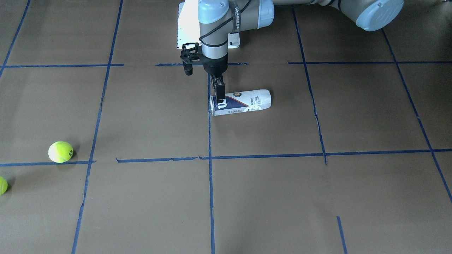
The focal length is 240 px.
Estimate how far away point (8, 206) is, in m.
0.746
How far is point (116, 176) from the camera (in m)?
0.796
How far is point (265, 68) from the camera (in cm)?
100.2
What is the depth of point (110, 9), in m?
1.086
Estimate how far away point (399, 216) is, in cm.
77.9
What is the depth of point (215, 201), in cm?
77.7
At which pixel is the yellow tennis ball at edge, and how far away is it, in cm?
(4, 184), 74.0 cm
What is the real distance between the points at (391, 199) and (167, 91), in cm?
87.0
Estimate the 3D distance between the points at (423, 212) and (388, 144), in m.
0.240
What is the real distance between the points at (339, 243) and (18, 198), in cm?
99.4
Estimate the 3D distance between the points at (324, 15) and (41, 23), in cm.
125.7
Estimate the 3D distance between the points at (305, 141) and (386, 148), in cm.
29.5
